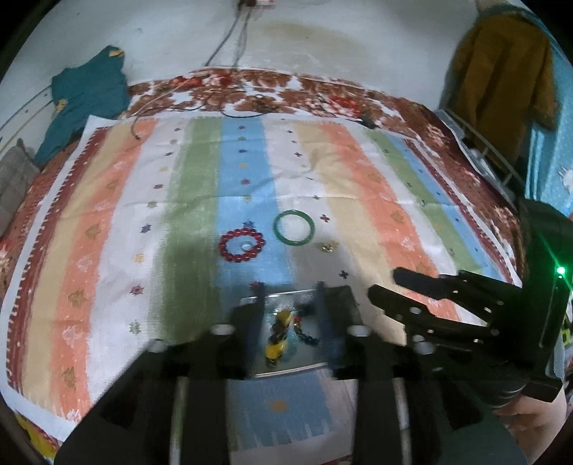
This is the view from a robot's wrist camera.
Q1. Which is farther from the spot the photo was taken from, the striped cloth at pixel (107, 215) or the red floral sheet at pixel (322, 93)?
A1. the red floral sheet

Q2. how much farther is the point at (397, 145) compared to the point at (155, 279)
A2. 45.7 cm

Q3. I want to know how far the point at (270, 71) is from the camera.
A3. 77.7 cm

